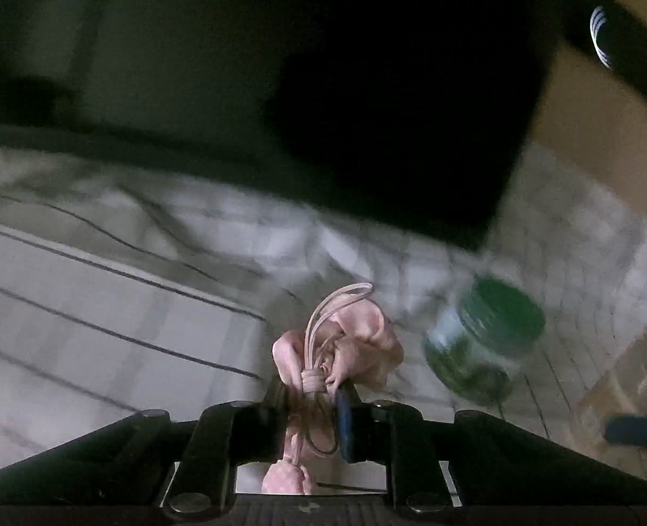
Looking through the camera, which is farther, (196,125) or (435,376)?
(435,376)

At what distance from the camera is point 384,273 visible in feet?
1.21

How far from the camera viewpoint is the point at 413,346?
0.33 metres

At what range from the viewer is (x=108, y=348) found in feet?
0.63

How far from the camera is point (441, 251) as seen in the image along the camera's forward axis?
0.40 m

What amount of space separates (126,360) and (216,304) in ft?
0.21

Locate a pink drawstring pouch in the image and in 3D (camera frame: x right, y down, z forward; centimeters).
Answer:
[339,359], at (0.5, 3.2, 13.0)

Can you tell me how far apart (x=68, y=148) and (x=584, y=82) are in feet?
1.71

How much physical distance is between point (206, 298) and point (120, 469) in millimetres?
177

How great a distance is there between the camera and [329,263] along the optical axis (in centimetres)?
35.1

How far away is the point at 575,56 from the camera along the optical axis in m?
0.34

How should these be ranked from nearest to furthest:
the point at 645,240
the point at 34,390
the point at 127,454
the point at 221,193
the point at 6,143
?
the point at 127,454 < the point at 34,390 < the point at 6,143 < the point at 221,193 < the point at 645,240

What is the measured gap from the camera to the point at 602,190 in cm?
38.3

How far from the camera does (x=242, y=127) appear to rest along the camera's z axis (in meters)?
0.26

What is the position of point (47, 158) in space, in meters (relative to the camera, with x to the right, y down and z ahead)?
(-0.248, -0.100, 0.295)

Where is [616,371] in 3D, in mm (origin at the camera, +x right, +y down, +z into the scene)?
(237, 82, 252)

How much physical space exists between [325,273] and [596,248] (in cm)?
37.3

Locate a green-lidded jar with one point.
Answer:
(486, 342)

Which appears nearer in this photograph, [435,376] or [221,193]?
[435,376]
